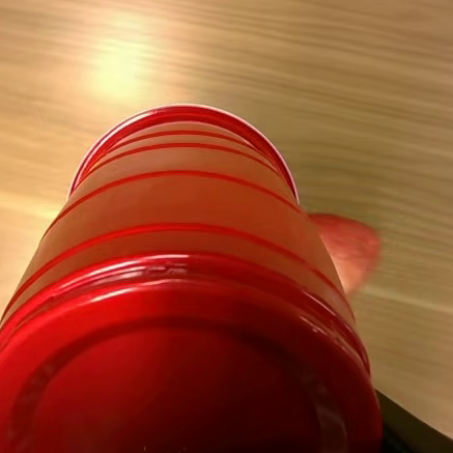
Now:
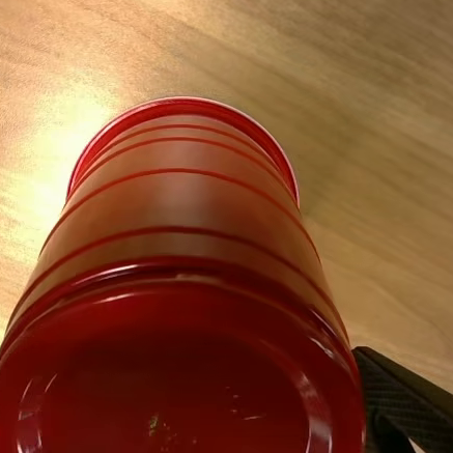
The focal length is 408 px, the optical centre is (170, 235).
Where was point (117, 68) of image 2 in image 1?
[20, 250]
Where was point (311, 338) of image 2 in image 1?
on the gripper
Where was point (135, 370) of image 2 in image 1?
moved
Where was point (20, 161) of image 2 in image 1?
out of view
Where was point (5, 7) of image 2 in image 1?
out of view
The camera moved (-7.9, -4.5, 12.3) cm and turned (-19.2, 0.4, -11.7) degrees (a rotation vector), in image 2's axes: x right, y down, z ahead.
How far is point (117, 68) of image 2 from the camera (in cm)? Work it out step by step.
Match in image 1: (20, 250)
Lens distortion: small
With the camera's turn undone = (20, 250) rotated by (19.2, -0.4, 11.7) degrees = (22, 76)
Disparity in x = 22 − 117 = -95 px
Pixels from centre = 22 − 170 = -148 px
Depth = (focal length × move right − pixels from centre × move ahead) ÷ disparity = (408 × (-7.9) − (-148) × 12.3) ÷ (-95) = (-3223.2 − (-1820.4)) ÷ (-95) = -1402.8 ÷ (-95) = 14.8 cm
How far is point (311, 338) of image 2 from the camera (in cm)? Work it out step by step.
Match in image 1: it moves with the camera, so can't triangulate
Estimated depth ≈ 6.3 cm
